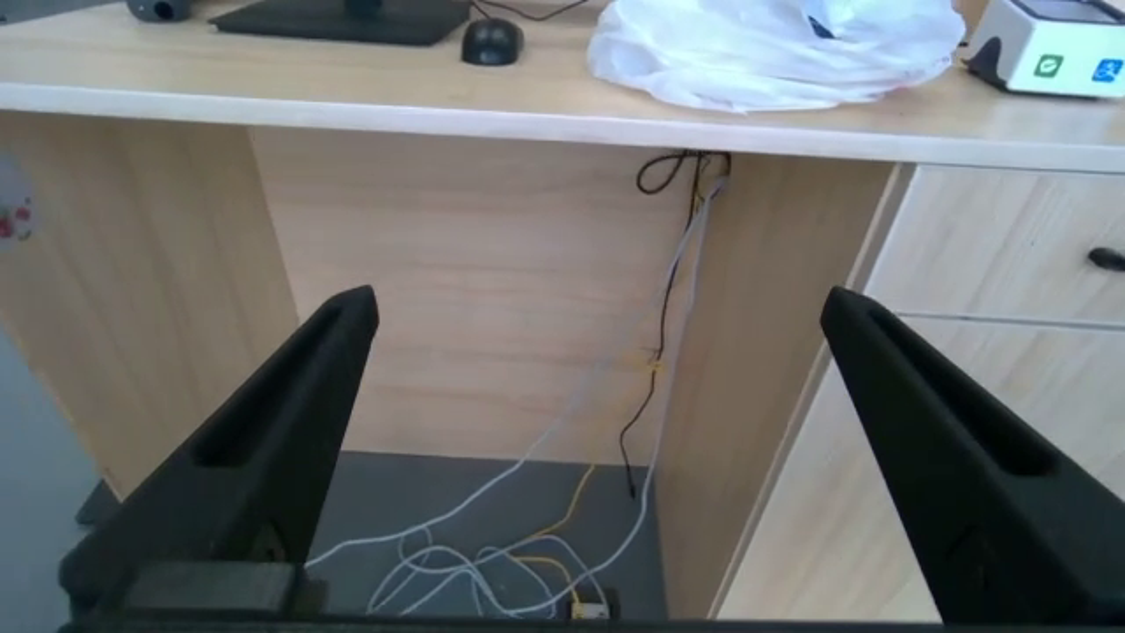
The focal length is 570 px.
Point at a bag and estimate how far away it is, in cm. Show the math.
Location: (772, 50)
Edge pixels: (587, 57), (953, 57)
Apparent size = 953 − 587 = 366 px
Physical size ≈ 27.2 cm
Depth = focal length × physical size ÷ apparent size = 570 × 27.2 ÷ 366 = 42.4 cm
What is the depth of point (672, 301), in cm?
101.8
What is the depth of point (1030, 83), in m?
0.498
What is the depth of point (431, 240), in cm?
98.4
